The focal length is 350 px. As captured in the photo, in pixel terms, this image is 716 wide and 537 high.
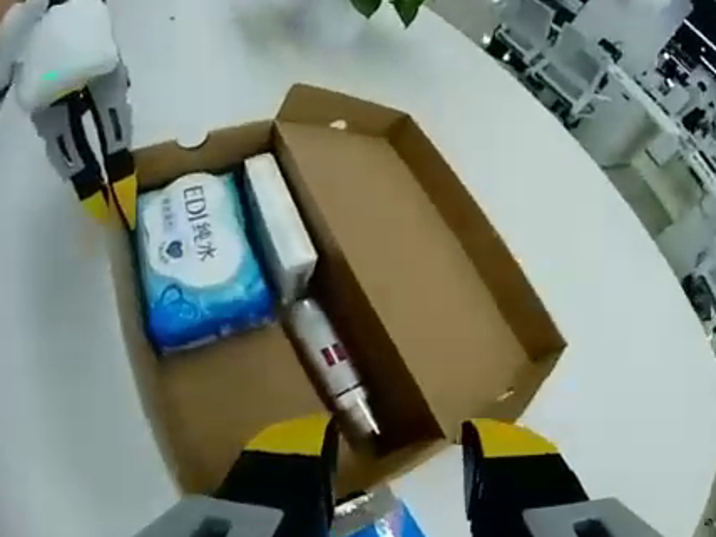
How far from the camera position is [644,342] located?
426 mm

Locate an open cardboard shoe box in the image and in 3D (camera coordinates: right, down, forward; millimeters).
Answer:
(230, 400), at (-102, 103, 251)

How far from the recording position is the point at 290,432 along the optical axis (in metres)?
0.096

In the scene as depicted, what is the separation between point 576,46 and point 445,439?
116.43 inches

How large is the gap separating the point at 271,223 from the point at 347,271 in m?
0.075

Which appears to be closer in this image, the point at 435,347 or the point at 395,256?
the point at 435,347

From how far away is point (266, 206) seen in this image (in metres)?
0.276

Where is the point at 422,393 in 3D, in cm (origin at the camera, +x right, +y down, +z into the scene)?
(3.9, 7.7, 20.5)

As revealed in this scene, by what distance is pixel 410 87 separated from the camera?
1.905 feet

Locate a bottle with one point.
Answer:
(330,358)

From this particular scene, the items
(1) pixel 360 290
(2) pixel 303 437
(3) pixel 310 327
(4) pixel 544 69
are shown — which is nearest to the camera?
(2) pixel 303 437

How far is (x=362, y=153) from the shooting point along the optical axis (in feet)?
1.118

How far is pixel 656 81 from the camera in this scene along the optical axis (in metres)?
3.107

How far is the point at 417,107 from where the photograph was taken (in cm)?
54.6

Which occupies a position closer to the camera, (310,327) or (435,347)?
(435,347)

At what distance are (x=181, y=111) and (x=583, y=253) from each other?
0.630 m

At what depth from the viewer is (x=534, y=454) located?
0.077 metres

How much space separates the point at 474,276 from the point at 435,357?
11.9 centimetres

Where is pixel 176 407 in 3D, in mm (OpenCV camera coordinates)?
(-143, 106, 233)

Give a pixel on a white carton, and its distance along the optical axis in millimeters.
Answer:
(280, 226), 269 millimeters
